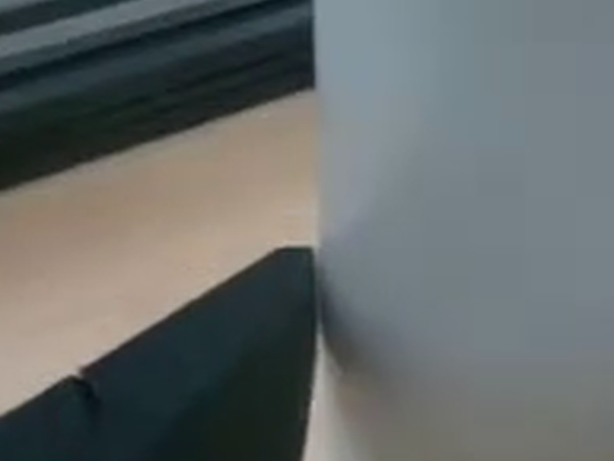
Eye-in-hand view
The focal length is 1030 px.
[request] For this image, determine the depth of the point at (243, 440). In meters, please. Just the number.
[reply] 0.083
[request] distance from camera to the point at (132, 170)? In meters, please. Just the number.
[reply] 0.234
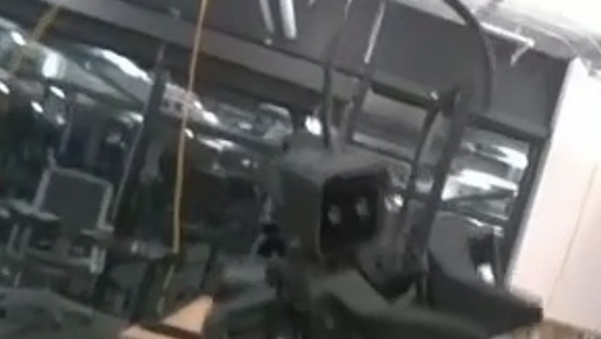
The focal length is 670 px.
[request] For this image, determine the depth of the point at (36, 335). In meters, please. Just the number.
[reply] 4.414
[request] distance from camera to the point at (48, 56)? In meters, please. Just the number.
[reply] 4.895
